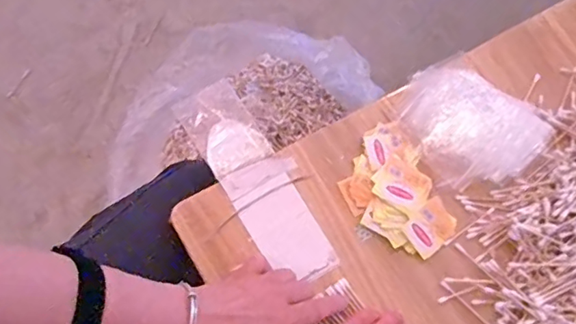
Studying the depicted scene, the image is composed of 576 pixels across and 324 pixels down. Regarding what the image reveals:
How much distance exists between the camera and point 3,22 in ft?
4.26

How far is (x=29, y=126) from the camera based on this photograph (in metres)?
1.15

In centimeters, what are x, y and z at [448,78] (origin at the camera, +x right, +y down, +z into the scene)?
(17.1, -8.9, 56.4)

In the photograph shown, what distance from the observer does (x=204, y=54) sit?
35.82 inches

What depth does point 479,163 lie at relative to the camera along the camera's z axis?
53.6 centimetres

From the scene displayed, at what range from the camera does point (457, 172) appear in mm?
539

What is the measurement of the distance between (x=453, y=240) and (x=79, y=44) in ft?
3.37

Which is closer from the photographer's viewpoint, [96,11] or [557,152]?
[557,152]

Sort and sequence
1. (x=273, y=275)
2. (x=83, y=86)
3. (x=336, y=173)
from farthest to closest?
(x=83, y=86) → (x=336, y=173) → (x=273, y=275)

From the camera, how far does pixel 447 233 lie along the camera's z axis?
531 millimetres

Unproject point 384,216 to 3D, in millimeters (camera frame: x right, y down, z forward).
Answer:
(95, 54, 523)

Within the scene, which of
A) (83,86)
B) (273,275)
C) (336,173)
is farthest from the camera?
(83,86)

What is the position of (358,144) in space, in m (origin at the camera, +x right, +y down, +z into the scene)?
(0.074, -0.018, 0.550)

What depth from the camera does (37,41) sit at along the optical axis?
1.25m

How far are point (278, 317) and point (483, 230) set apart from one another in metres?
0.23

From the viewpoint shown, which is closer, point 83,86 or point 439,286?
point 439,286

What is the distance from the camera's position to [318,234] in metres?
0.52

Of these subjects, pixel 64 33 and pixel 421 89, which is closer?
pixel 421 89

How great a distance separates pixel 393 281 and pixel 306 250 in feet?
0.29

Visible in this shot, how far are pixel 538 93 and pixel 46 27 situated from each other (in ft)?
3.68

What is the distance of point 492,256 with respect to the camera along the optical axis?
1.712 ft

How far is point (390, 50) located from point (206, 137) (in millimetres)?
760

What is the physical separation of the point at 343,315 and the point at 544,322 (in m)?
0.19
